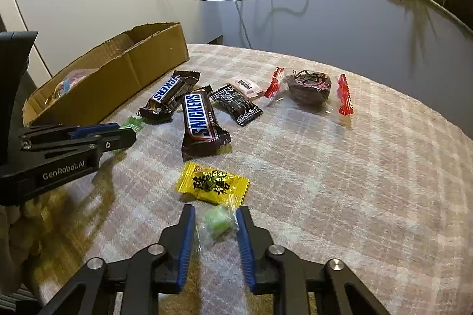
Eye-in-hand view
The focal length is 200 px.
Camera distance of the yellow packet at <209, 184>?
About 13.8 cm

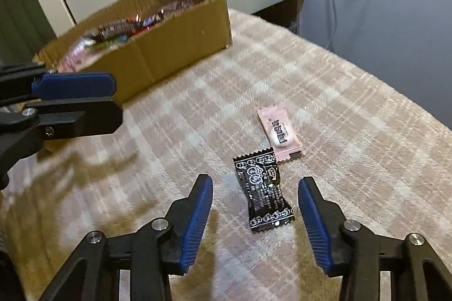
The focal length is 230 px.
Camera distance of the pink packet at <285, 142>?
About 16.4 cm

